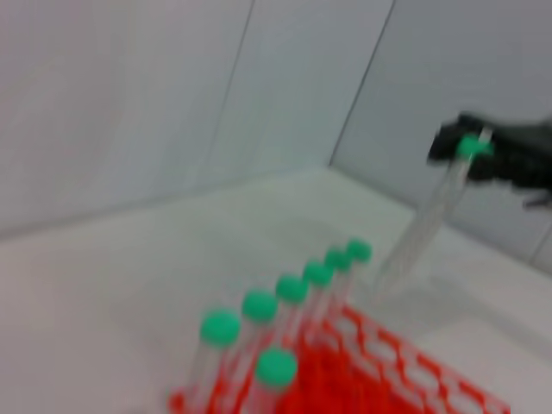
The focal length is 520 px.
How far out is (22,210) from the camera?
485 millimetres

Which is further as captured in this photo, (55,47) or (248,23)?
(248,23)

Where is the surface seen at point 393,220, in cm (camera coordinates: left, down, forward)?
(-20.2, 1.8, 85.9)

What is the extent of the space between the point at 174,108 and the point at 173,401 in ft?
1.162

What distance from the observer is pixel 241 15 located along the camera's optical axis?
1.935 feet

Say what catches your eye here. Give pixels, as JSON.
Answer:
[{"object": "slanted tube", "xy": [428, 228]}]

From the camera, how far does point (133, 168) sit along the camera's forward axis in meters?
0.575

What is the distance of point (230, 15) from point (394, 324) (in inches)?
14.94

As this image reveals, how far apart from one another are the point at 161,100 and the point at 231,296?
21.9 centimetres

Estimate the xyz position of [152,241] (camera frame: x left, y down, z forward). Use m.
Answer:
(0.125, 0.034, 0.558)

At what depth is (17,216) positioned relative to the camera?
0.484 m

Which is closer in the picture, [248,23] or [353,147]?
[248,23]

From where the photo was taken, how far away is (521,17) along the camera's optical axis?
2.600 ft

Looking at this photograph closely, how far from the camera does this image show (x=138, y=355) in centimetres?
40.5

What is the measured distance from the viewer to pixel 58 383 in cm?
35.8

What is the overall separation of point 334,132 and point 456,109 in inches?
8.29

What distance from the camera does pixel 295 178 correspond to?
87.7 cm

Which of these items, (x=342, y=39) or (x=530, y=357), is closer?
(x=530, y=357)
